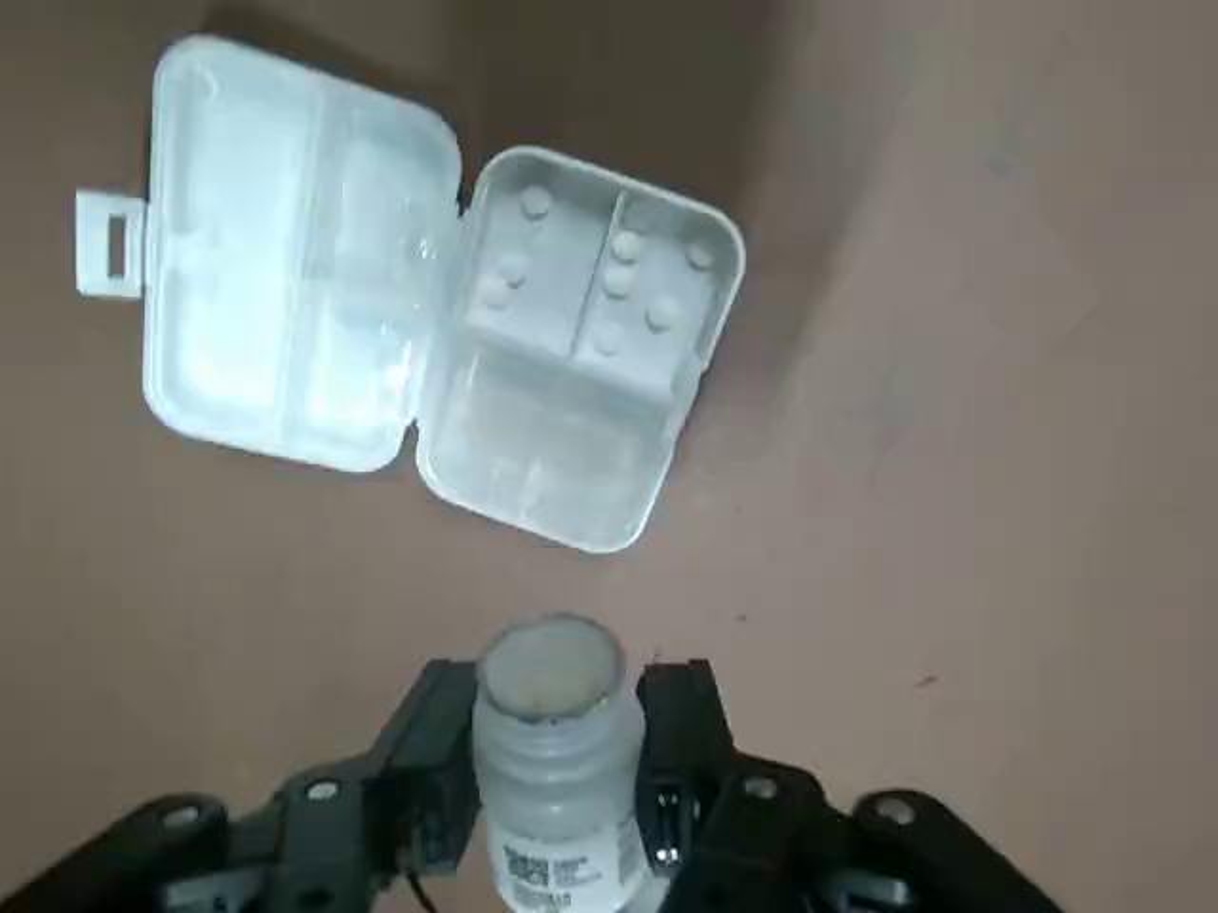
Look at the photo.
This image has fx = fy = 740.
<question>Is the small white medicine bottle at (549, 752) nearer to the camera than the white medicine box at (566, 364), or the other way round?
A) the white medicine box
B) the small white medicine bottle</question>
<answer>B) the small white medicine bottle</answer>
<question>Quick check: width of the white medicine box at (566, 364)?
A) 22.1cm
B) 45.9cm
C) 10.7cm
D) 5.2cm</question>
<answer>C) 10.7cm</answer>
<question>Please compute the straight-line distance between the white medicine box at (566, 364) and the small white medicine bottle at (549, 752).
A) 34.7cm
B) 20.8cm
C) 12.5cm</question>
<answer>C) 12.5cm</answer>
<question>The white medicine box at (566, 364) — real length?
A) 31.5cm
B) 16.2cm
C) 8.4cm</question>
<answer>B) 16.2cm</answer>
